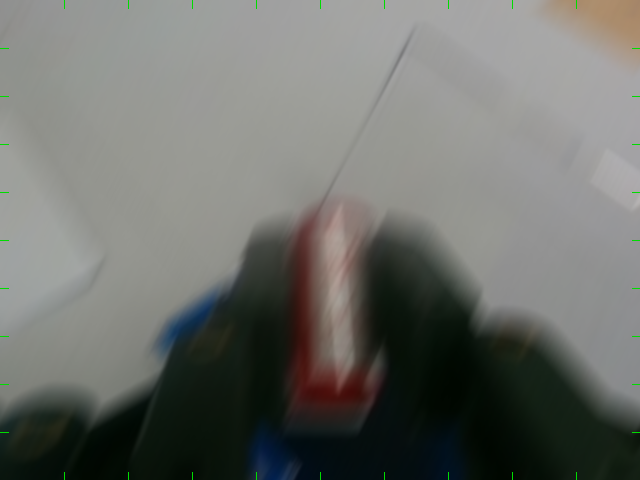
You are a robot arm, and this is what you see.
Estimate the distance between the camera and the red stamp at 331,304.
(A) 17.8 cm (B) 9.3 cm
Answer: B
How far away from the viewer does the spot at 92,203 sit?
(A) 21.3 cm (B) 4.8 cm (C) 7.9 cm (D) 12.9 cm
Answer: A
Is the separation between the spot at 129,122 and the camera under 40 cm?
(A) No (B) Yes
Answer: B
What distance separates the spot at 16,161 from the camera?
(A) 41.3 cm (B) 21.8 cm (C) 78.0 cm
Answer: B
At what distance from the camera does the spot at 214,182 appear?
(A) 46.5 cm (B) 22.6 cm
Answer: B
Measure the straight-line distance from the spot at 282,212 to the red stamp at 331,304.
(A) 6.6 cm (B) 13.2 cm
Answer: B
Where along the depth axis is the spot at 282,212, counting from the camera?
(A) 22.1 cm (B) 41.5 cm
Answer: A
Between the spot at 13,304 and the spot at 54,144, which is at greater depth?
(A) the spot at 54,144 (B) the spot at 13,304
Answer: A
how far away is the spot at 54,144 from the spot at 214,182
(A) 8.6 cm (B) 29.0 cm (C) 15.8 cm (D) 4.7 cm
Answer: A
